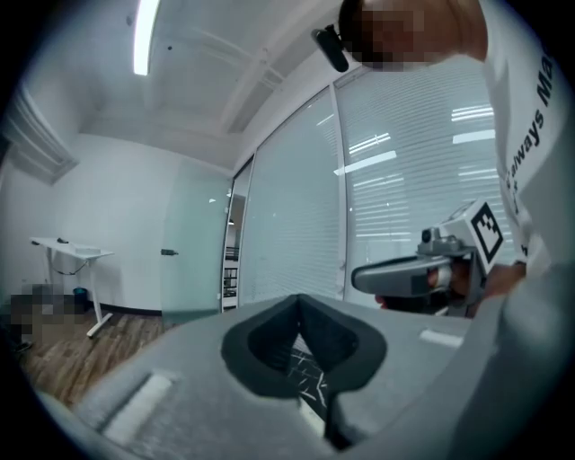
Operator: Is pixel 281,164 nearer to the point the photo was taken from than pixel 341,126? (Y/N)
Robot: N.
Operator: Estimate depth: pixel 286,177. Tell me briefly.
Robot: Maybe 93 cm.
Operator: Which has the lower depth value, pixel 205,166 or pixel 224,135? Tell me briefly.
Robot: Pixel 205,166 is in front.
Operator: distance from camera to pixel 303,115? Tell me briefly.
Robot: Approximately 91 cm.
Operator: How far back from the lens is pixel 271,295? Tell me briefly.
Robot: 84 cm.
